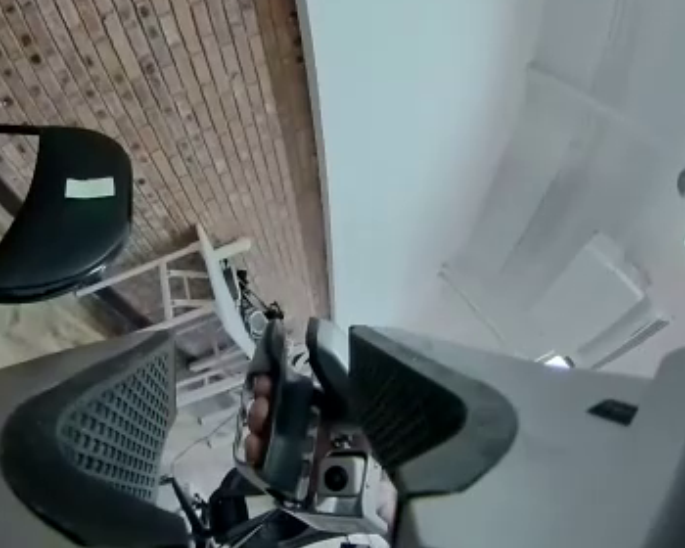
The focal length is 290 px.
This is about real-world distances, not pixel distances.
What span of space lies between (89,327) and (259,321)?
853 mm

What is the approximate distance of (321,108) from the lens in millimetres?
1016

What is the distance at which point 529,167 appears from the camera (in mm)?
2080

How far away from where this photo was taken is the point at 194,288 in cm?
124.1

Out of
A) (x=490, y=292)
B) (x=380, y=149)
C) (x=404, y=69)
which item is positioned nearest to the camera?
(x=404, y=69)

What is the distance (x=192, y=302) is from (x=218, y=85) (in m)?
0.89

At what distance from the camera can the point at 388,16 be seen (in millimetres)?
842

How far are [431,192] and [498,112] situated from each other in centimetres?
67.9

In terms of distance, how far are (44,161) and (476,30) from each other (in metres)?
1.72

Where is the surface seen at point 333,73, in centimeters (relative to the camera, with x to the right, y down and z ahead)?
(0.1, -71.7, 91.9)

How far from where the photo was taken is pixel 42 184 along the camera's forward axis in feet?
0.93

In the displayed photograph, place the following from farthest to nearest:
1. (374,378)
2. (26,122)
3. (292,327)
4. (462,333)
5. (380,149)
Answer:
1. (462,333)
2. (292,327)
3. (380,149)
4. (26,122)
5. (374,378)

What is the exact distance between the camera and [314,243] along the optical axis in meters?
1.92

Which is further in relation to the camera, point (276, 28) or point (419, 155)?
point (419, 155)

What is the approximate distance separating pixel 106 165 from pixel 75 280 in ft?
0.77

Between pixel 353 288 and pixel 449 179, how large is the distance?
3.530 ft

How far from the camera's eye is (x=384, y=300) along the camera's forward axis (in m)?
3.01

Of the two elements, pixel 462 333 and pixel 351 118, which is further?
pixel 462 333

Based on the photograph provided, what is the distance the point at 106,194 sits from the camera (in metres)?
0.33

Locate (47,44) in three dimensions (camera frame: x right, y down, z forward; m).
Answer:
(-0.846, -0.633, 0.403)

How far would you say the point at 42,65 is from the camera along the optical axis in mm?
436

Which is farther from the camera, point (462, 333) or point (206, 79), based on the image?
point (462, 333)

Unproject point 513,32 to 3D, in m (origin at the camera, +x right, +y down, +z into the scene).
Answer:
(1.044, -1.209, 1.243)
